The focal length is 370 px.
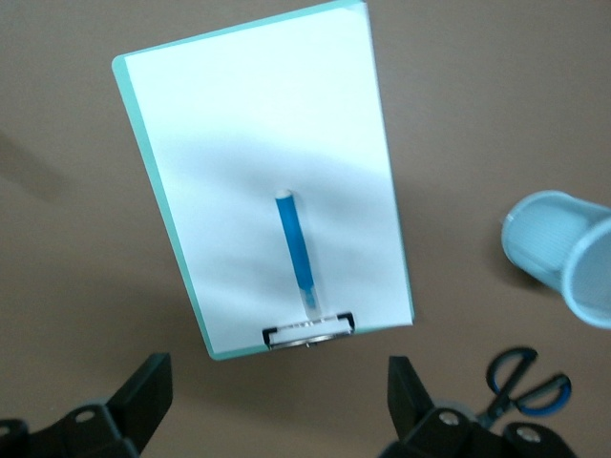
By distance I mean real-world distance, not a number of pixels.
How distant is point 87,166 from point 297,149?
19.9 centimetres

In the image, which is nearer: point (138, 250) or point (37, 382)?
point (138, 250)

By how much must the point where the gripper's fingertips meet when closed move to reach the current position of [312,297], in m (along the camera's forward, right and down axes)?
(0.212, 0.016, 0.008)

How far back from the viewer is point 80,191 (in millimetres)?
351

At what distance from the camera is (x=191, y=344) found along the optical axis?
39.5 cm

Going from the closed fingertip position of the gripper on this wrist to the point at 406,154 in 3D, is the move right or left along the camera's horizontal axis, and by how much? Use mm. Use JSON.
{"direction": "right", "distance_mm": 102}

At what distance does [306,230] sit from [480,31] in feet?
0.757

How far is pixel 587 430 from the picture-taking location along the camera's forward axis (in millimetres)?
422

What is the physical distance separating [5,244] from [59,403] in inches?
7.47

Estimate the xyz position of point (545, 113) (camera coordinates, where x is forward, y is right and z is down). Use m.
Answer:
(0.331, 0.215, -0.106)

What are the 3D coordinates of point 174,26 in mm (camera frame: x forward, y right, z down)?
(314, -114, -175)

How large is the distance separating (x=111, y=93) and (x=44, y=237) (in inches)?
6.25

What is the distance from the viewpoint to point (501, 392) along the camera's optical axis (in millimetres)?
405

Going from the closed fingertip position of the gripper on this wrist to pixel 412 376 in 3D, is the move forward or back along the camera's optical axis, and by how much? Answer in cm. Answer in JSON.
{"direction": "back", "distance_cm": 3.5}

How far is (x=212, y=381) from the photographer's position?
0.407 meters

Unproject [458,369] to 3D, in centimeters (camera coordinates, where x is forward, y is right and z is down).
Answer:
(40.2, 16.5, 15.2)

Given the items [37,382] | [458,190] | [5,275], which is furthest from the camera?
[37,382]

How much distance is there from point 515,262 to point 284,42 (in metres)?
0.295

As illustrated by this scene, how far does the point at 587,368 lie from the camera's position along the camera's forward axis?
401mm

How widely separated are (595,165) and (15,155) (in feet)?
1.781

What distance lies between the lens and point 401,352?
396 millimetres

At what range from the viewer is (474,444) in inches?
3.86

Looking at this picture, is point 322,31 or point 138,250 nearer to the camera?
point 322,31

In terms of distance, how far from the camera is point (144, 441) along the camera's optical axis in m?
0.123

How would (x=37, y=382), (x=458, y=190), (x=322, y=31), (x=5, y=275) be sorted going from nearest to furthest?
(x=322, y=31)
(x=458, y=190)
(x=5, y=275)
(x=37, y=382)

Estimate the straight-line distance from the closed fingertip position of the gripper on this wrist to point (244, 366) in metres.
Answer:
0.261

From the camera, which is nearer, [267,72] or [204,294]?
[267,72]
